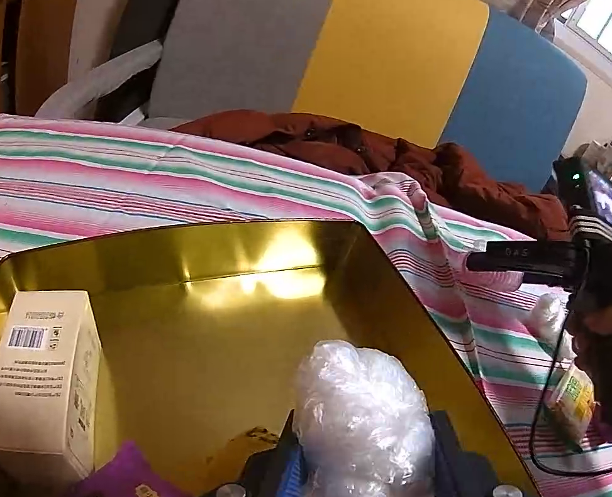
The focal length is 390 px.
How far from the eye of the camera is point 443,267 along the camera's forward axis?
1.241 feet

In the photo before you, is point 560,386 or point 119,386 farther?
point 560,386

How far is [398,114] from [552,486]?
0.869 m

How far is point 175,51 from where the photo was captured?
856mm

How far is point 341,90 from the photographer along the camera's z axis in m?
0.889

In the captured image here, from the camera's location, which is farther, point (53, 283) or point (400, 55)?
point (400, 55)

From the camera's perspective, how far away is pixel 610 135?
1135 mm

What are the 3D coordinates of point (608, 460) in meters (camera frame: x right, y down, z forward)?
(0.284, 0.192, 0.241)

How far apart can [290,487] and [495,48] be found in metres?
1.062

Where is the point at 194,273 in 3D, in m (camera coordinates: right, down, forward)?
(-0.083, 0.016, 0.280)

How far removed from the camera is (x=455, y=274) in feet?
1.214

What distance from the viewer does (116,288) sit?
25.5 cm

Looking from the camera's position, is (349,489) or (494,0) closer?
(349,489)

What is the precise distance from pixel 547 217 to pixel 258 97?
70.1cm

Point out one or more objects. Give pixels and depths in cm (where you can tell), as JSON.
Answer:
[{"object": "white box", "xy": [40, 374], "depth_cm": 14.9}, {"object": "purple packet", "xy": [115, 491], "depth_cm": 13.6}, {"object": "open gold tin", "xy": [250, 249], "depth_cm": 28.9}, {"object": "crumpled clear plastic bag", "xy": [367, 453]}]

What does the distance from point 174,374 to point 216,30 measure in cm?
88.2

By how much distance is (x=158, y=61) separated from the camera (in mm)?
868

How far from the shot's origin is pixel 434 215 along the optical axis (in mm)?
433
